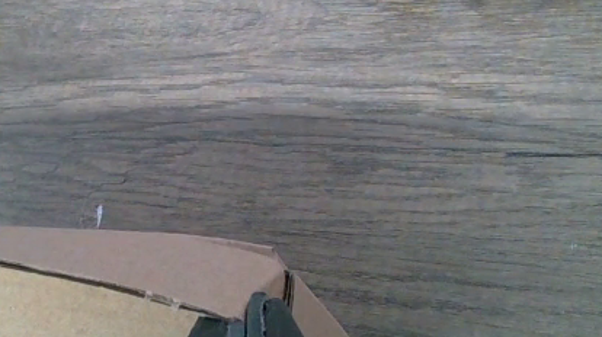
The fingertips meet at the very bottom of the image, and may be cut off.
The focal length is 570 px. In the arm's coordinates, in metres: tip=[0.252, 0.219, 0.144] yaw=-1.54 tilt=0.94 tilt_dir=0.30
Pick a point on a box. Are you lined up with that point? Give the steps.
Box: pixel (64, 320)
Where the gripper would land if lowered vertically: (243, 335)
Offset right in the picture ≈ -0.041 m
Offset up in the picture ≈ 0.005 m
Picture right, in the arm's axes = (cos(yaw), sin(yaw)) = (cos(-1.54), sin(-1.54)) = (0.031, -1.000)
Picture up, in the arm's axes = (-sin(yaw), cos(yaw)) = (1.000, 0.031)
Move = offset right · picture right + offset up · picture up = -0.041 · (0.031, -1.000) + 0.005 · (1.000, 0.031) = (0.004, 0.041) m
Goal = tip + move = (0.252, 0.219) + (0.004, 0.041) = (0.256, 0.260) m
Length of the move = √(0.004² + 0.041²) = 0.041 m
Lined up (within 0.02 m)? 0.041 ≥ 0.02, so no
